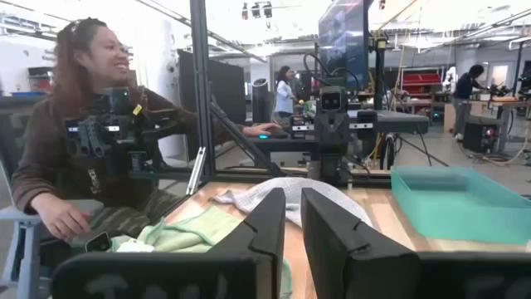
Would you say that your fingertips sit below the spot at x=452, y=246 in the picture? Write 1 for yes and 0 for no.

0

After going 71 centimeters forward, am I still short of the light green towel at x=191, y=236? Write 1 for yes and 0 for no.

0

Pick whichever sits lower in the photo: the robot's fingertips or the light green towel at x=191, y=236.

the light green towel at x=191, y=236

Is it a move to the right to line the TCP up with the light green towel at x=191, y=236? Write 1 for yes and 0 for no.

0

